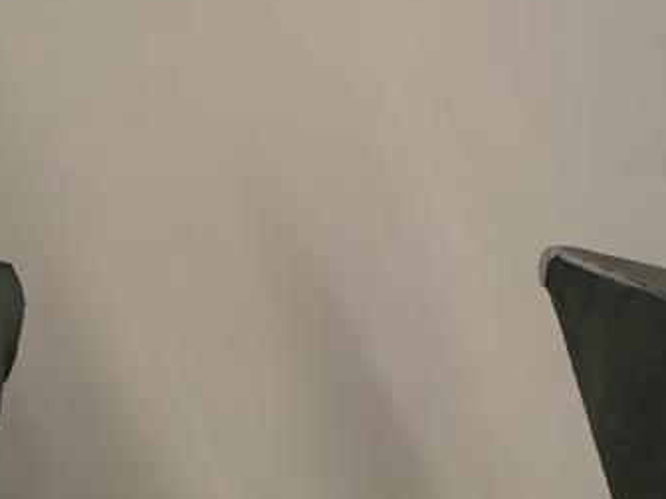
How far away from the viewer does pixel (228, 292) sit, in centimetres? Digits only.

16.9

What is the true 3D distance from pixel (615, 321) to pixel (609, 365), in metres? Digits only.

0.005

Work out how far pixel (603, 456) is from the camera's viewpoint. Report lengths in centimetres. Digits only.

9.2

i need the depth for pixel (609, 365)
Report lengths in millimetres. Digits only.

90

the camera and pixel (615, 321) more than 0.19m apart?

no

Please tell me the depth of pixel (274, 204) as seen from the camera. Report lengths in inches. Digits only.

7.0

